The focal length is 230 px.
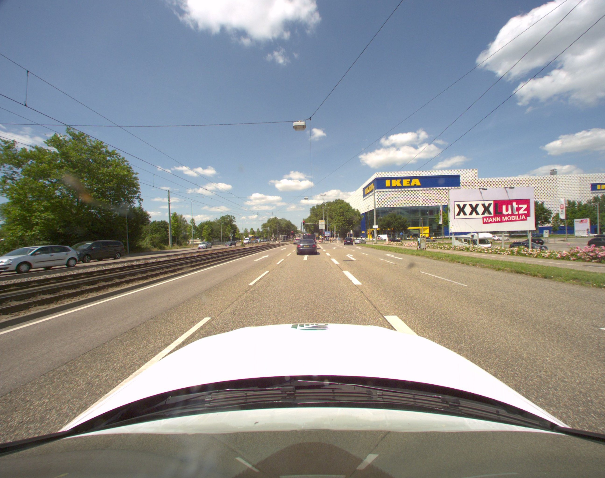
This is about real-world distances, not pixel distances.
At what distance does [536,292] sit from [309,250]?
48.5 ft

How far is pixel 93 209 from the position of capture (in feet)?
86.9

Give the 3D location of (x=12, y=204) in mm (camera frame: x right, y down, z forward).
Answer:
(-32841, -3642, 25313)

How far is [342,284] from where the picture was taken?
7.26m

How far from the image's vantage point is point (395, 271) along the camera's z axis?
9.76 metres

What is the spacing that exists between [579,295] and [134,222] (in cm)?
4503

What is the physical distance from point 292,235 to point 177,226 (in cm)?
3002

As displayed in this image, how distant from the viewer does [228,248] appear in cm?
3649

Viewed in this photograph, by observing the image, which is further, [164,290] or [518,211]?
[518,211]

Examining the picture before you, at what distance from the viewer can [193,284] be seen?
780 cm

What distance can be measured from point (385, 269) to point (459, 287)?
4.03 metres

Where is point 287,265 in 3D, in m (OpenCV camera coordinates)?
(-1.09, 1.54, 12.86)

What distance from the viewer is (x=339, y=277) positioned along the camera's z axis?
859 centimetres

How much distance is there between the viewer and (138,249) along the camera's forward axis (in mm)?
36365

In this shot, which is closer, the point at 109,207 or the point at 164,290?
the point at 164,290

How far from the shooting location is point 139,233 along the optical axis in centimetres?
3686

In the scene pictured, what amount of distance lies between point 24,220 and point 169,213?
87.9ft

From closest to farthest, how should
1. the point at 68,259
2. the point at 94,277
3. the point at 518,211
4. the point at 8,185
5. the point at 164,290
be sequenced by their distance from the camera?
the point at 164,290, the point at 94,277, the point at 68,259, the point at 518,211, the point at 8,185

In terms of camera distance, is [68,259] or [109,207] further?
[109,207]

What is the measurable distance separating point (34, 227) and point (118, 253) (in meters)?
7.53

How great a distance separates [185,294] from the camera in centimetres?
629

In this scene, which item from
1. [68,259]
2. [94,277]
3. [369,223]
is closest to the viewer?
[94,277]

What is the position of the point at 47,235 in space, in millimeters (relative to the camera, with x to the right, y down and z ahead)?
(-30526, -295, 26698)
